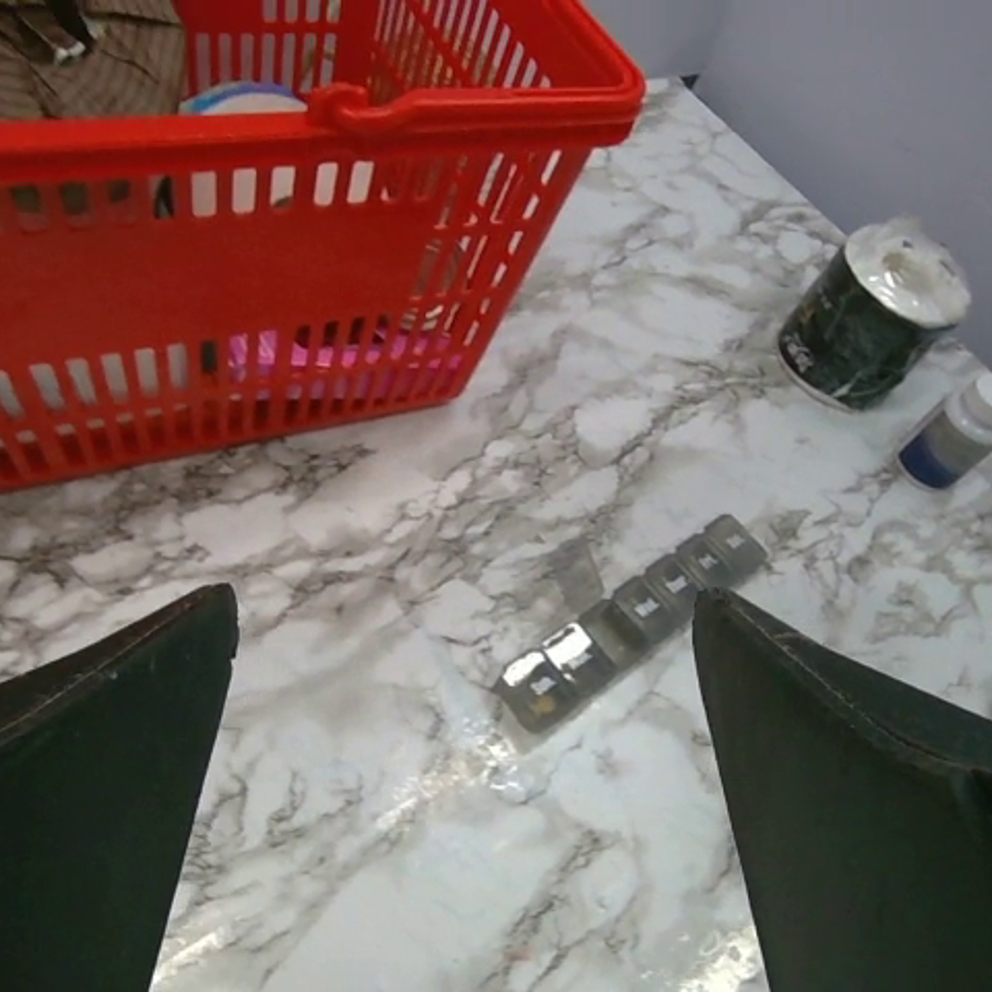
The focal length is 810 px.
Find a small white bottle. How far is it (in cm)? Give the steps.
Position in the image: (968, 428)
Edge pixels: (938, 408), (985, 455)
Apparent size = sqrt((985 - 938)**2 + (455 - 408)**2) = 66 px
Actual size ~ 4.6 cm
Distance from the camera = focal length * actual size / apparent size = 810 * 4.6 / 66 = 56.5 cm
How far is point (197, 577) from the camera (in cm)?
44.1
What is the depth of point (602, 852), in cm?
41.1
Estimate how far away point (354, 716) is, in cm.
42.0
